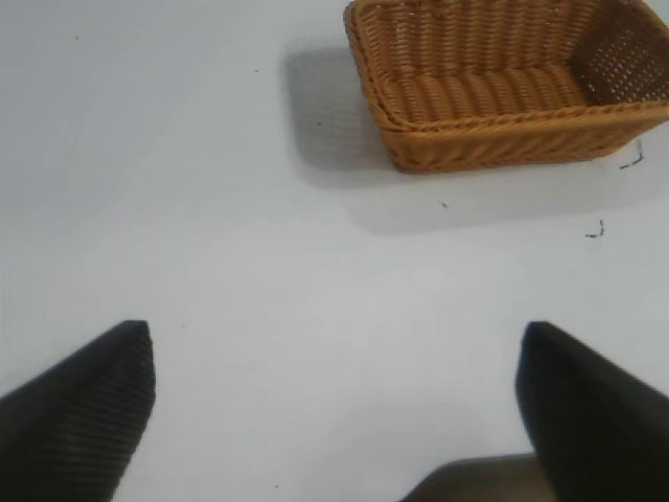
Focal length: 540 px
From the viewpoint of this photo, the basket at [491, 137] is 37.8 cm away.
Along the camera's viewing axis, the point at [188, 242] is 39.8 cm out.
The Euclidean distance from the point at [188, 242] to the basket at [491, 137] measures 23.0 cm.
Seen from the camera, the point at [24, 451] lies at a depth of 7.6 cm.
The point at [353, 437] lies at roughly 31.9 cm from the camera.
